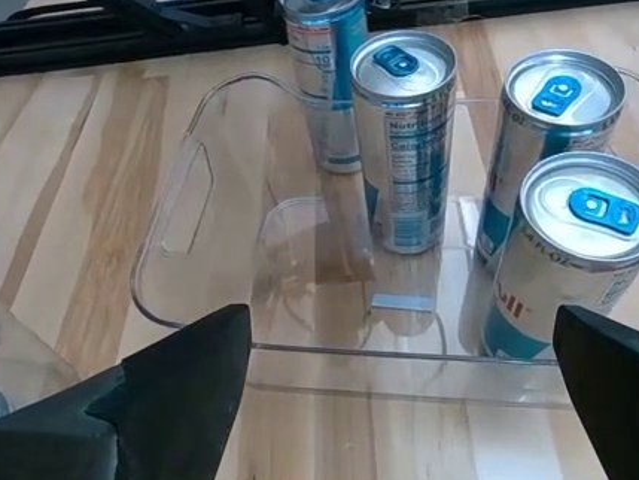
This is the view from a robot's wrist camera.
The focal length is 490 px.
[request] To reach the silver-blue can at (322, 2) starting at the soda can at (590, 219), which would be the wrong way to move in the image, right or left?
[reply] right
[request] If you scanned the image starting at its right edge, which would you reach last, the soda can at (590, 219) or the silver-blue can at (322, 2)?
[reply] the silver-blue can
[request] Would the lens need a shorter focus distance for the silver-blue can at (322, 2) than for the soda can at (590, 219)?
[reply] no
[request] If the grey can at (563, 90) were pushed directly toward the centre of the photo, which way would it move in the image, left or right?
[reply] left
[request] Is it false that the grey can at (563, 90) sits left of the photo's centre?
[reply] yes
